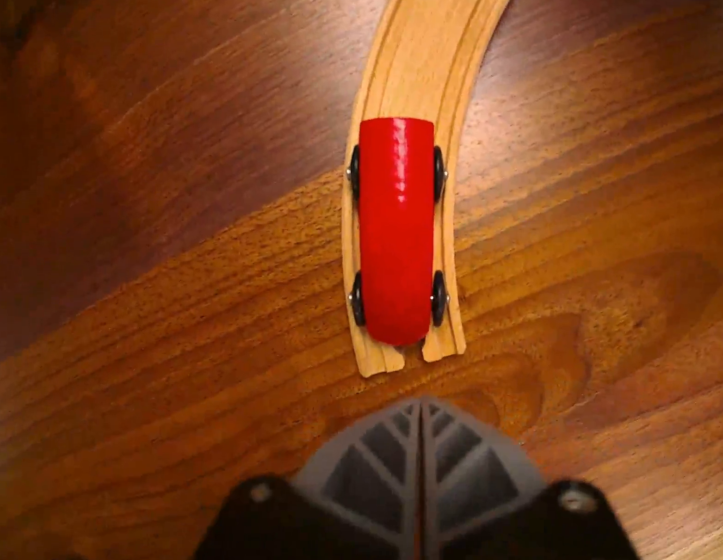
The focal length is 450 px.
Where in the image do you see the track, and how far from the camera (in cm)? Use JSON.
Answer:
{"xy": [425, 40], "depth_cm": 15.6}

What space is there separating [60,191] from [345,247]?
123 millimetres

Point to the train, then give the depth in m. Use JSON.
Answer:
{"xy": [397, 234], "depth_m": 0.139}

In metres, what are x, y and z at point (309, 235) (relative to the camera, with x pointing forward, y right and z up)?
(0.174, -0.020, 0.017)

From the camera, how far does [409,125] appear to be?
0.441ft

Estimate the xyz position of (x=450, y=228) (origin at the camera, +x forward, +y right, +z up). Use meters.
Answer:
(0.160, 0.032, 0.019)

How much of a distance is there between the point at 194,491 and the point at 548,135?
203 mm

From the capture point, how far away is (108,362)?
184mm

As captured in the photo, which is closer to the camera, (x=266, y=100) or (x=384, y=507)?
(x=384, y=507)

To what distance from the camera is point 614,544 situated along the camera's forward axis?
0.061 metres

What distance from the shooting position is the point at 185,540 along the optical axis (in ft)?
0.610

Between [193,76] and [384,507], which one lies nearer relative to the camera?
[384,507]

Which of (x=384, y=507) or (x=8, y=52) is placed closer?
(x=384, y=507)

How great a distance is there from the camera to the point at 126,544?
0.189 meters

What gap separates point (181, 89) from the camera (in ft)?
0.576

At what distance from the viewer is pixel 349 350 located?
0.574 feet

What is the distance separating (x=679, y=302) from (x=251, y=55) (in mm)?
197

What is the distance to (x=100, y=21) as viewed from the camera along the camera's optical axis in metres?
0.177

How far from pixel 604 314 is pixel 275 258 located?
131mm
